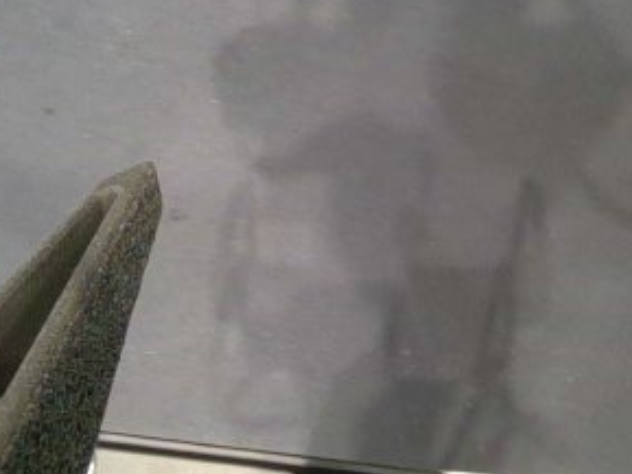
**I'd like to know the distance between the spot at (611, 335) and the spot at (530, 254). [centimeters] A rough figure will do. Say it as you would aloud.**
Five centimetres

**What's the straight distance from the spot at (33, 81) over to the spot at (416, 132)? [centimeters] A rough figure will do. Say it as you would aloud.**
Thirteen centimetres

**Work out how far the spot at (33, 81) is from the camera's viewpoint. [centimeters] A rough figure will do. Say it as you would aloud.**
Twenty-four centimetres

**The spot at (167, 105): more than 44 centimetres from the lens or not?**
No

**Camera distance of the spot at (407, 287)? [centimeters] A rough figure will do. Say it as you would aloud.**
Twenty-eight centimetres

